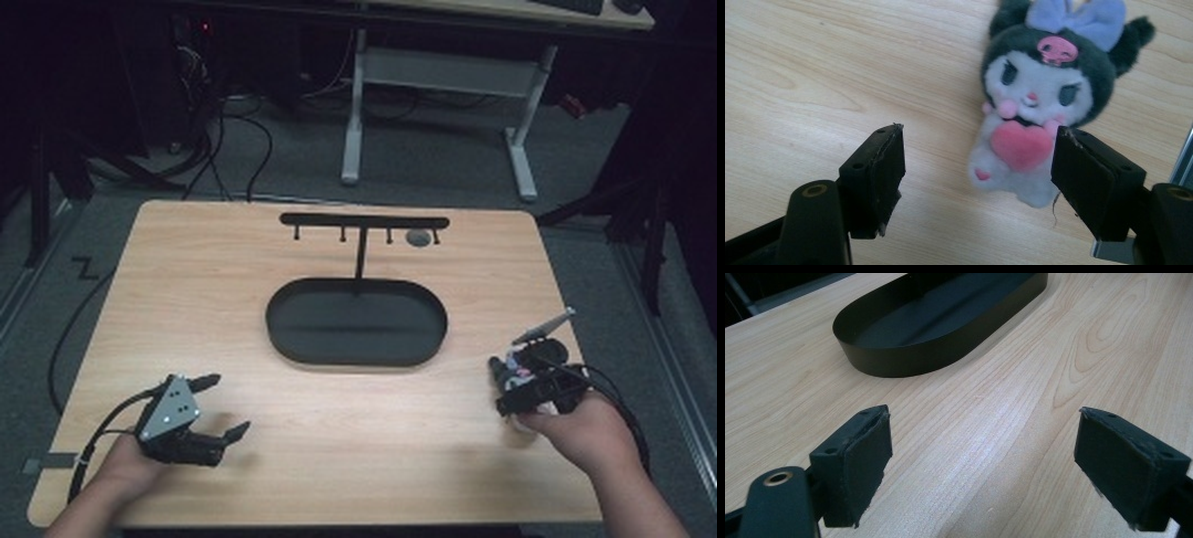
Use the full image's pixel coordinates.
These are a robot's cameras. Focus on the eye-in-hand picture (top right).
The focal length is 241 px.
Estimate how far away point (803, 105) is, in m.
0.164
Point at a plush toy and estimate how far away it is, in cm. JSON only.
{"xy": [1034, 116], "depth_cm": 12.4}
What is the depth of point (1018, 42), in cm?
12.1
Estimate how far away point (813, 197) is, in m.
0.062
